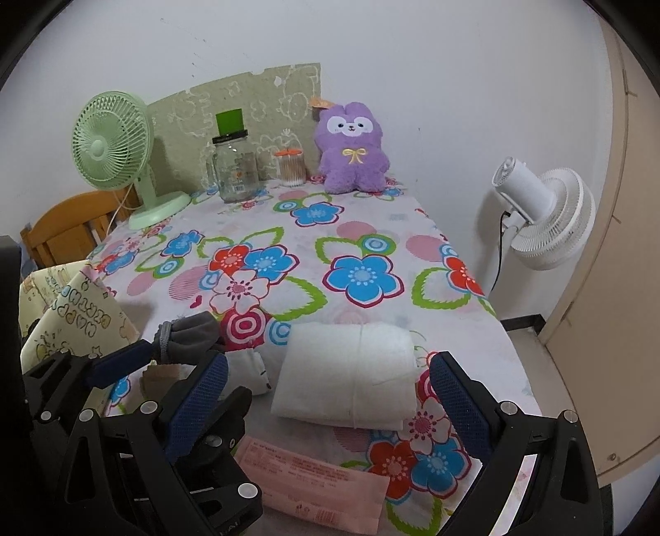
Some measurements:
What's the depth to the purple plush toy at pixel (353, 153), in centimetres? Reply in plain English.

The z-distance from the camera to the purple plush toy at pixel (353, 153) is 42.7 cm.

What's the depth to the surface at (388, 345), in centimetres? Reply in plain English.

The z-distance from the camera to the surface at (388, 345) is 15.8 cm.

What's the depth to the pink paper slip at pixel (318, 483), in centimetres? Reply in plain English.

The z-distance from the camera to the pink paper slip at pixel (318, 483) is 10.9 cm.

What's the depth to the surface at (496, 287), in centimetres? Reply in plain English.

The z-distance from the camera to the surface at (496, 287) is 83.2 cm.

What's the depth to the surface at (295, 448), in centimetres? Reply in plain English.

The z-distance from the camera to the surface at (295, 448) is 13.4 cm.

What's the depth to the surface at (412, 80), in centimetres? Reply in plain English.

The z-distance from the camera to the surface at (412, 80) is 42.5 cm.

